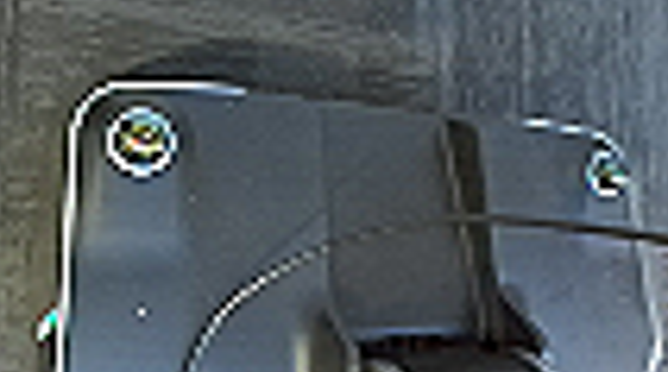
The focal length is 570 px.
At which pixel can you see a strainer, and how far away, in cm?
The camera can't see the strainer from here.
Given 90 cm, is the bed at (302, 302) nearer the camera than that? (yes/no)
I can't see the bed here.
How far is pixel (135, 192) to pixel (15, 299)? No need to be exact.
30 cm
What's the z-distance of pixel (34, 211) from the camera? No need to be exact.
65 cm
